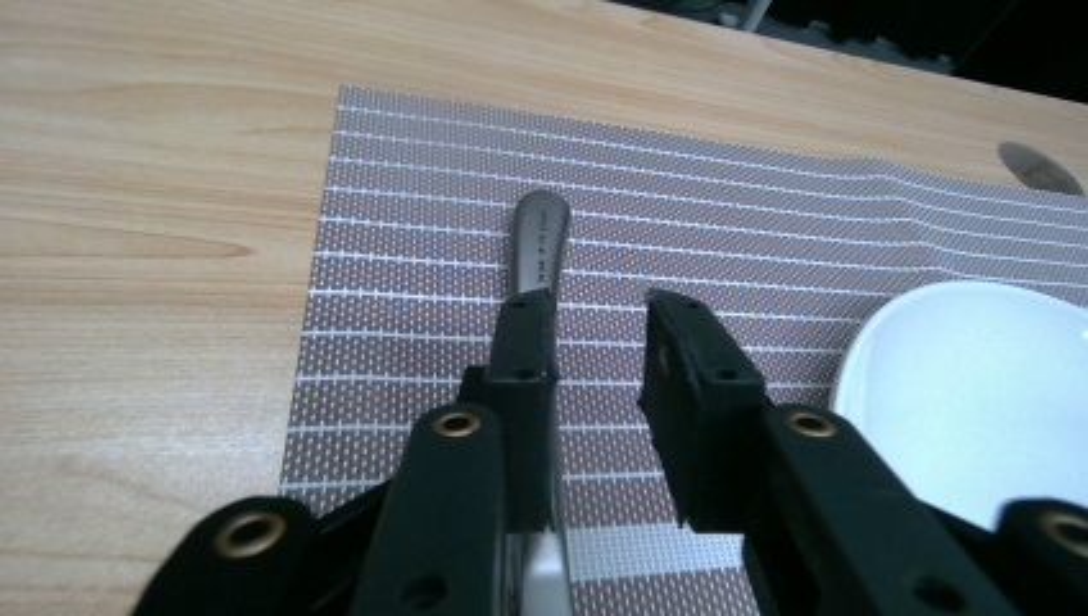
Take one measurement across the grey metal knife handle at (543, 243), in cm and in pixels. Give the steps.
Real span ≈ 1.5 cm
Edge pixels: (514, 241), (563, 245)
Span in pixels = √((563 - 514)² + (245 - 241)²) = 49 px
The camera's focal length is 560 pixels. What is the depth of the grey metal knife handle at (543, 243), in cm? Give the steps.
Depth = focal length · real span / span in pixels = 560 · 1.5 / 49 = 17.1 cm
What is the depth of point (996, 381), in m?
0.186
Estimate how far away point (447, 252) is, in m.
0.164
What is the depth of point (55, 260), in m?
0.133
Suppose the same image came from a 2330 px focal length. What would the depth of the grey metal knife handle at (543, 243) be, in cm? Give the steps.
Depth = focal length · real span / span in pixels = 2330 · 1.5 / 49 = 71.3 cm
